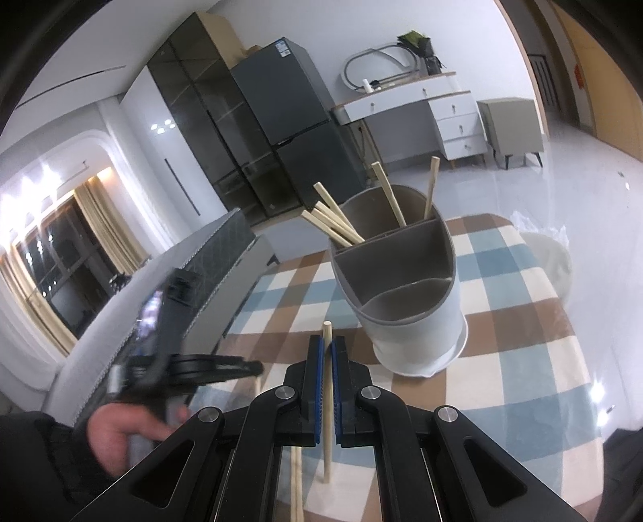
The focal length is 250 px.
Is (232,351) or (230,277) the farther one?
(230,277)

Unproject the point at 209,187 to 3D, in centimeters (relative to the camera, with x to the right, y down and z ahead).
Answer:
(-116.0, -90.5, 213.3)

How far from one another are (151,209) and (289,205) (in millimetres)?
1618

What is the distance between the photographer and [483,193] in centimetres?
114.5

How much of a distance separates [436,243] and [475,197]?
125.1cm

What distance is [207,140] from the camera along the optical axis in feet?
5.883

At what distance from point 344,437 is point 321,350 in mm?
46

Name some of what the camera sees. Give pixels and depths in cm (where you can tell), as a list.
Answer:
- checked tablecloth (523,341): 21.0 cm
- fridge (289,133): 155.5 cm
- wooden chopstick (328,402)
- plastic-covered stool (551,257)
- white desk (404,94): 125.0 cm
- white utensil holder (418,317): 18.9 cm

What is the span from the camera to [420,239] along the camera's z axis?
217 mm

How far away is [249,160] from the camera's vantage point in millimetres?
1870

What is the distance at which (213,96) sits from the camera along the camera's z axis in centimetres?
150.2

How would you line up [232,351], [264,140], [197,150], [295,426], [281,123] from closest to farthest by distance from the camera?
[295,426], [232,351], [281,123], [264,140], [197,150]

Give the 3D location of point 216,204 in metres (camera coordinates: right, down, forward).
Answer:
(-1.119, -0.752, 2.251)

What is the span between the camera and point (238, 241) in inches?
45.06

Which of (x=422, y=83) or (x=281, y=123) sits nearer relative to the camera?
(x=422, y=83)

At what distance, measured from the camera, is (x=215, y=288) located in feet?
3.196

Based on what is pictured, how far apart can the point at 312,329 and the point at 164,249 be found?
295.5 centimetres

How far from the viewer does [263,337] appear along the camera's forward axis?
16.92 inches
